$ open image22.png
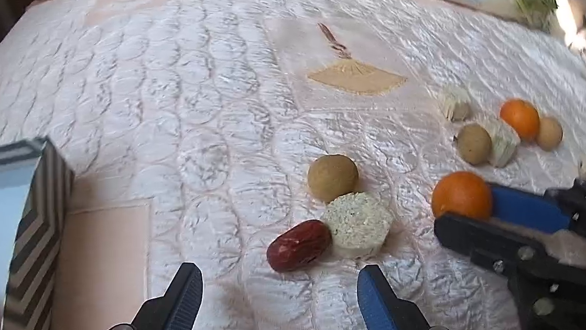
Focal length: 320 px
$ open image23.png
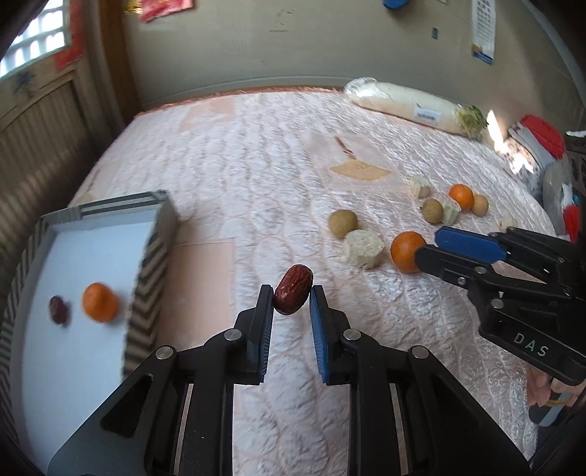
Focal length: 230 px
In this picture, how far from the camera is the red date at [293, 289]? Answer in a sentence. I'd say 115 mm.
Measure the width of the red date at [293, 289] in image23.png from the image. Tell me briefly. About 17 mm, judging by the image.
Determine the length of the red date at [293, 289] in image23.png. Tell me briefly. Around 29 mm, longest side.
